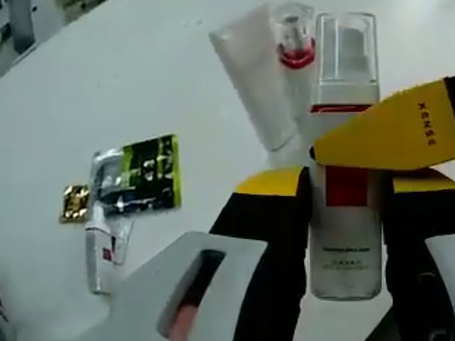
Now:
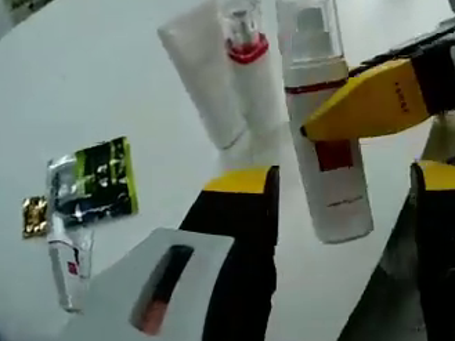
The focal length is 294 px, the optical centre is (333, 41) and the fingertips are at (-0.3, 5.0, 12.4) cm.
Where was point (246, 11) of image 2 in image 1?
[298, 17]
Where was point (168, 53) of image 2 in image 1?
[219, 57]
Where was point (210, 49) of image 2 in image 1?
[262, 53]
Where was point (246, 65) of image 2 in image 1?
[298, 70]
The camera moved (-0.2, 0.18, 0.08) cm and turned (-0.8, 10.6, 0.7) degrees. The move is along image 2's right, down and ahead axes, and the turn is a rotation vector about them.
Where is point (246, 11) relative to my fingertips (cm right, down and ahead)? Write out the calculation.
In image 1: (298, 17)
Lens distortion: small
With the camera's turn undone = (298, 17) rotated by (0.8, -10.6, -0.7) degrees = (241, 13)
Disparity in x = 241 - 246 = -5 px, too small to triangulate
Depth ≈ 25.2 cm
Right of the camera ≈ -7.7 cm
Down from the camera ≈ -2.6 cm
From the fingertips = (right, down, depth) - fingertips = (-7.7, -2.6, 25.2) - (-0.3, 5.0, 12.4) = (-7.4, -7.6, 12.8) cm
Between the fingers? no
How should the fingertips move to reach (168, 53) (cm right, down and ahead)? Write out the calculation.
In image 1: (219, 57)
Lens distortion: too large to triangulate
Depth ≈ 19.8 cm
Right of the camera ≈ -12.6 cm
Down from the camera ≈ 0.9 cm
From the fingertips = (right, down, depth) - fingertips = (-12.6, 0.9, 19.8) - (-0.3, 5.0, 12.4) = (-12.3, -4.1, 7.4) cm
Between the fingers? no
